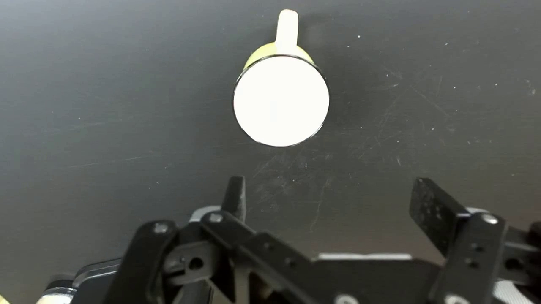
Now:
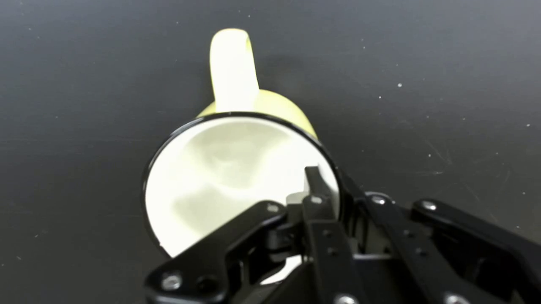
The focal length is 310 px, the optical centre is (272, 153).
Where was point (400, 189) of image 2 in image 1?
[372, 99]
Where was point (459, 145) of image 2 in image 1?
[403, 64]
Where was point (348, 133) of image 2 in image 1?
[332, 70]
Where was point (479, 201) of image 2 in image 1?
[425, 97]
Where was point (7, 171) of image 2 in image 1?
[144, 131]
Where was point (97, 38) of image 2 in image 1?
[181, 45]
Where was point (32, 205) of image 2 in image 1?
[160, 148]
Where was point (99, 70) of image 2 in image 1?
[185, 63]
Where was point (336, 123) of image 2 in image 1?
[324, 65]
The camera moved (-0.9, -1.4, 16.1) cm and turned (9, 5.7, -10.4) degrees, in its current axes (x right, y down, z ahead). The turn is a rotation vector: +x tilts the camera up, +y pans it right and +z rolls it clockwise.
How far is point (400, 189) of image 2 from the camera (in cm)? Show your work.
Same point in image 1: (372, 99)
Lens distortion: small
Corrected for the turn = (372, 99) rotated by (-9, -5.7, 10.4) degrees = (342, 164)
Shift in x = 342 - 400 = -58 px
Pixels from centre = 342 - 272 = 70 px
Depth = (focal length * move right - pixels from centre * move ahead) / shift = (310 * (-0.9) - 70 * 16.1) / (-58) = (-279 - 1127) / (-58) = -1406 / (-58) = 24.2 cm
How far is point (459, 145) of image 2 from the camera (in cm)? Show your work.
Same point in image 1: (403, 64)
Lens distortion: small
Corrected for the turn = (403, 64) rotated by (-9, -5.7, 10.4) degrees = (374, 137)
Shift in x = 374 - 459 = -85 px
Pixels from centre = 374 - 272 = 102 px
Depth = (focal length * move right - pixels from centre * move ahead) / shift = (310 * (-0.9) - 102 * 16.1) / (-85) = (-279 - 1642.2) / (-85) = -1921.2 / (-85) = 22.6 cm
